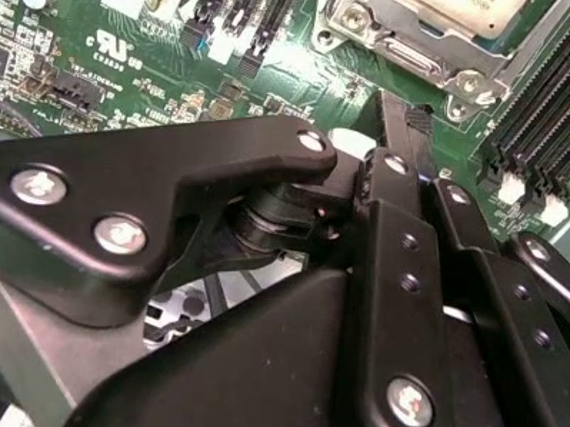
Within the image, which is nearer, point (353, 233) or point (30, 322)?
point (30, 322)

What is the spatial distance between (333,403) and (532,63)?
0.528 feet

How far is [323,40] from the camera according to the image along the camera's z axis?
193 mm

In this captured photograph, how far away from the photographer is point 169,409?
6.0cm

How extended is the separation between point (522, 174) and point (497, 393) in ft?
0.45

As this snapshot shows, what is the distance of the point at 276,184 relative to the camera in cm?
10.8

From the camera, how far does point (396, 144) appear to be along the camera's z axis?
13.8 cm

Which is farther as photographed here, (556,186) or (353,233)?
(556,186)

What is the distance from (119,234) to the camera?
73 millimetres

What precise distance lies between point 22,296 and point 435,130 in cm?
16.7

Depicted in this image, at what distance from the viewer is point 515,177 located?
198 millimetres

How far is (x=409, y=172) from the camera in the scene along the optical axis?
12.8 cm

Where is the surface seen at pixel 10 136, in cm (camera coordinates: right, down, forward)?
(-10.7, -3.1, 23.2)

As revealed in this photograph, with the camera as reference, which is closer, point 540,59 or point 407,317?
point 407,317

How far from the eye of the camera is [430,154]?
14.3 cm

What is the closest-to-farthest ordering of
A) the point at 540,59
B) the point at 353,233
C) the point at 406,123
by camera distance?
1. the point at 353,233
2. the point at 406,123
3. the point at 540,59

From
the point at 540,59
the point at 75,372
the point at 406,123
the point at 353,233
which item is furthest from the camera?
the point at 540,59

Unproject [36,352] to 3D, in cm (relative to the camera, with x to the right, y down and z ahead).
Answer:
(-2.7, 1.5, 6.8)

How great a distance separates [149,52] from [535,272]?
15.3 centimetres

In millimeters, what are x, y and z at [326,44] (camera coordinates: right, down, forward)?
(14, -59, 193)

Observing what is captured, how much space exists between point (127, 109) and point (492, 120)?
13.7 centimetres

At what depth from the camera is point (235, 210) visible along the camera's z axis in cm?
11.1
